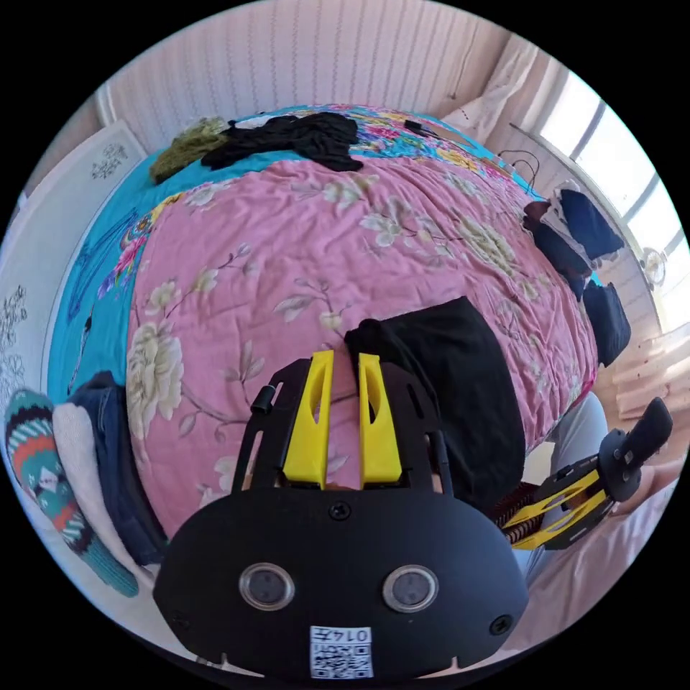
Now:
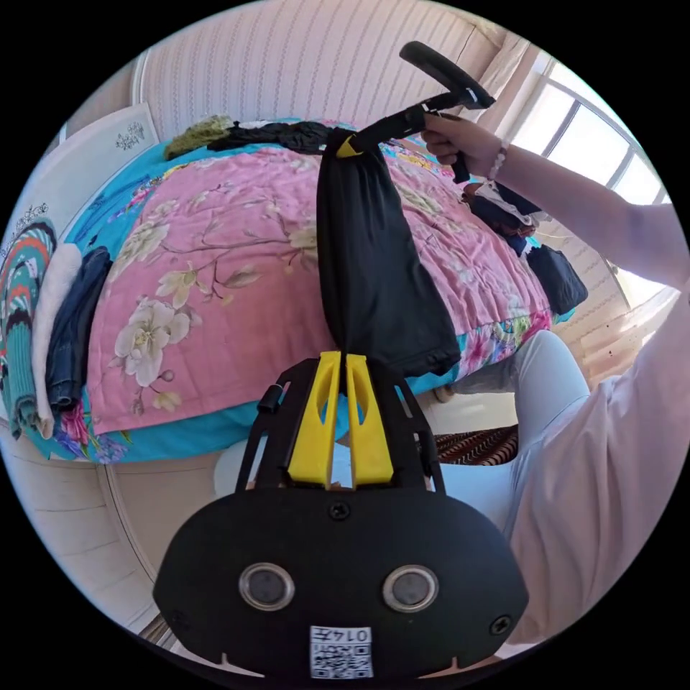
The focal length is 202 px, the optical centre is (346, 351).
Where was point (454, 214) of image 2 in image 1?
[527, 262]
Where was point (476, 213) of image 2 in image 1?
[542, 249]
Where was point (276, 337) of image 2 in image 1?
hidden
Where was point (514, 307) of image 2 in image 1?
[572, 390]
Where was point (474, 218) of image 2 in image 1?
[541, 260]
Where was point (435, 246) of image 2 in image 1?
[518, 341]
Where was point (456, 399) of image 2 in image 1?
hidden
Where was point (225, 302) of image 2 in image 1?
hidden
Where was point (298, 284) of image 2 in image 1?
hidden
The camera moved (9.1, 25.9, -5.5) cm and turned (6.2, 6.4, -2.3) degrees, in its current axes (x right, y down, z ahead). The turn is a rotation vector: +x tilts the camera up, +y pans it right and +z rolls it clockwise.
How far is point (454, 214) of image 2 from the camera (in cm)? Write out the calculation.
Same point in image 1: (527, 262)
Lens distortion: too large to triangulate
Depth by eye ≈ 49.0 cm
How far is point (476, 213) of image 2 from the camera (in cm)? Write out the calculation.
Same point in image 1: (542, 249)
Lens distortion: too large to triangulate
Depth by eye ≈ 54.9 cm
